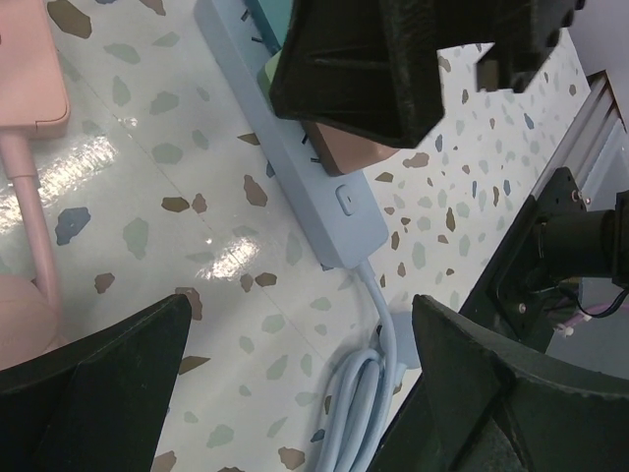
Q1. So how far is point 447,315 from point 0,130?
a) 79 millimeters b) 175 millimeters c) 36 millimeters
A1. b

Q2. Depth of point 239,413 from the viewer?
a) 453 millimeters b) 214 millimeters
A2. b

Q3. Say which is more distant from the camera: point 212,416 or point 369,419.
a) point 212,416 b) point 369,419
A3. b

Q4. Which is farther from the spot the photo was taken from, point 25,207 or point 447,315?
a) point 447,315 b) point 25,207
A4. b

Q5. distance from camera to point 0,130?
a) 144 millimeters b) 282 millimeters
A5. a

Q6. Is point 563,79 more than 200 millimeters from where the picture was taken?
a) Yes b) No
A6. a

Q7. Say how far point 239,413 is from point 212,416. No need to be exact.
A7. 15 millimeters

